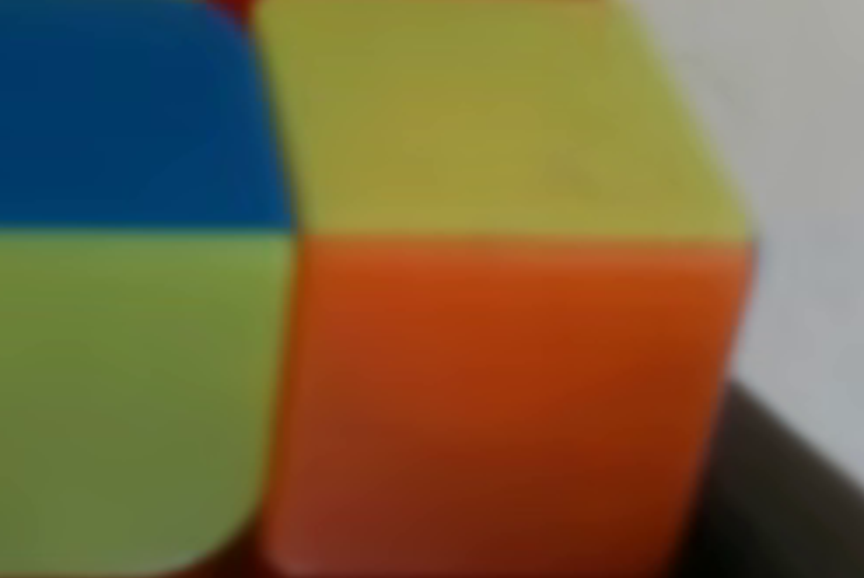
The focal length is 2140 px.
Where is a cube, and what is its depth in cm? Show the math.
Pixel: (526, 264)
Opposite edges: (302, 281), (746, 281)
Span in the image = 746 - 302 = 444 px
Actual span ≈ 1.8 cm
Distance from the camera = focal length · actual span / span in the image = 2140 · 1.8 / 444 = 8.7 cm
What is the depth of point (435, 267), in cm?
8.5
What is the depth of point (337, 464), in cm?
9.0
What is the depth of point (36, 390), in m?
0.086
